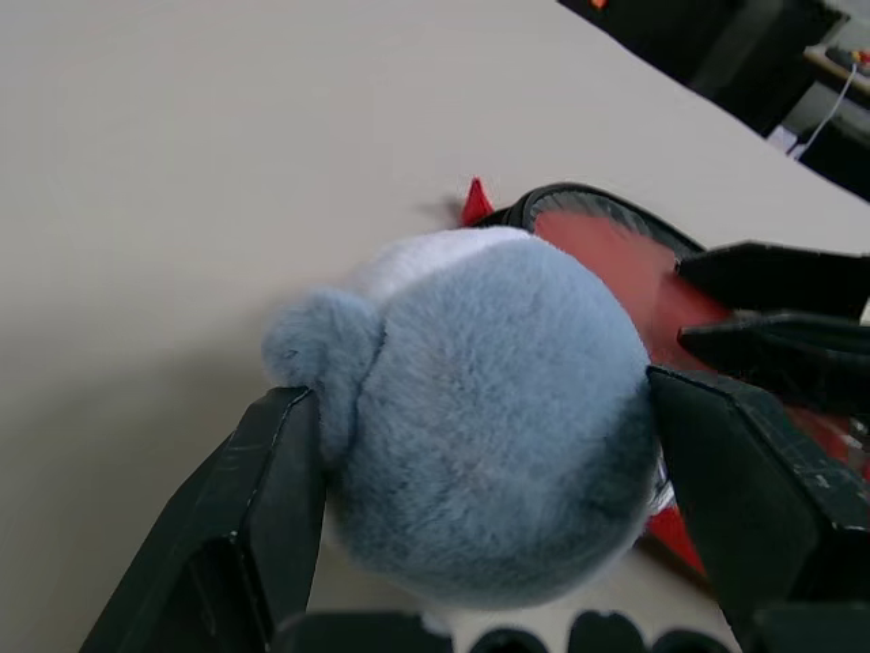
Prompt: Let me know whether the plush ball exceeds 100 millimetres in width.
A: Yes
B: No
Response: B

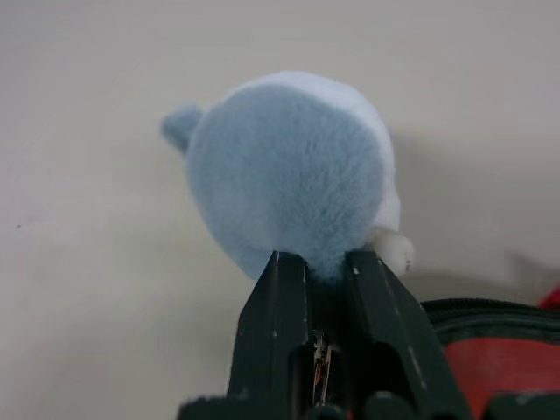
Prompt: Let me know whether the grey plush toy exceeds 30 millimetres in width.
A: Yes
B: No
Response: A

